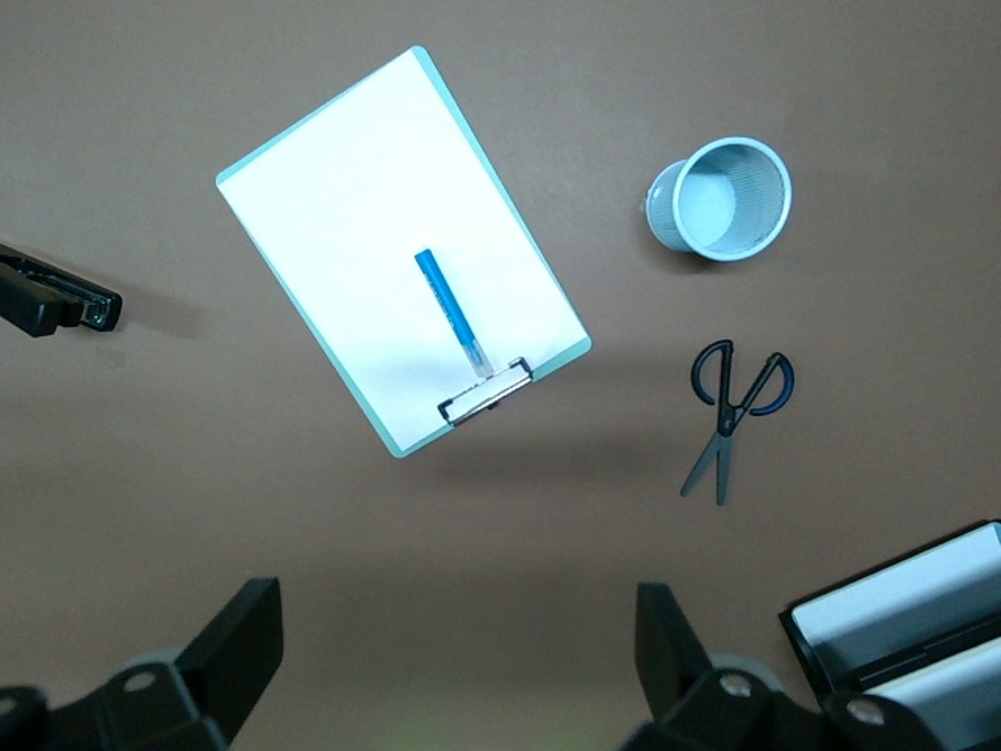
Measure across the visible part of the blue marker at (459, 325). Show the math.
True span ~ 13.0 cm
Edge pixels: (422, 253), (487, 377)
Span in pixels = sqrt((487 - 422)**2 + (377 - 253)**2) = 140 px
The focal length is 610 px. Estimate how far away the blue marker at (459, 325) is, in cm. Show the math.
Distance = focal length * true span / span in pixels = 610 * 13.0 / 140 = 56.6 cm
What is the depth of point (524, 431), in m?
0.589
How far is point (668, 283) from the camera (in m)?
0.561
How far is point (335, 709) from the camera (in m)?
0.651
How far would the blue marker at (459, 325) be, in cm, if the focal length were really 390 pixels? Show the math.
Distance = focal length * true span / span in pixels = 390 * 13.0 / 140 = 36.2 cm
